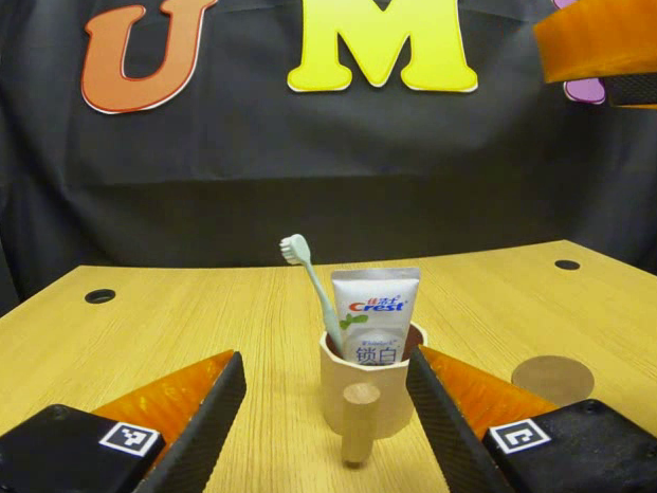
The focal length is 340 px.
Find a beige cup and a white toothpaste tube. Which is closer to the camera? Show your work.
Beige cup: at (341, 373), depth ≈ 18.5 cm
White toothpaste tube: at (373, 291), depth ≈ 16.2 cm
Depths: 16.2 < 18.5
Closer to the camera: white toothpaste tube
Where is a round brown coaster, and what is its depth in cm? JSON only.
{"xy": [552, 376], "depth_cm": 24.2}
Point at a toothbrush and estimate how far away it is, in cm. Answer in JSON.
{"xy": [294, 247], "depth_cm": 20.1}
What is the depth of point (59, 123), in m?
0.49
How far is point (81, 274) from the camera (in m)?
0.53
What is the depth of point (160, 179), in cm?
54.2
